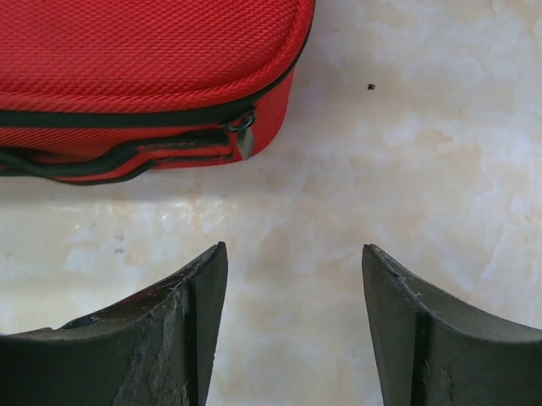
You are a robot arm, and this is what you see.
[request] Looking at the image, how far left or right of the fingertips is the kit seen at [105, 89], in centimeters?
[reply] left 5.4 centimeters
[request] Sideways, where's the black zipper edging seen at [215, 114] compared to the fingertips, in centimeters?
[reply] left 2.5 centimeters
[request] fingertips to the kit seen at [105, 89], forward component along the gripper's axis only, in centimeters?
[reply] 1.4 centimeters
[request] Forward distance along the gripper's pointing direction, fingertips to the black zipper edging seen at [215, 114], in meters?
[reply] 0.018 meters
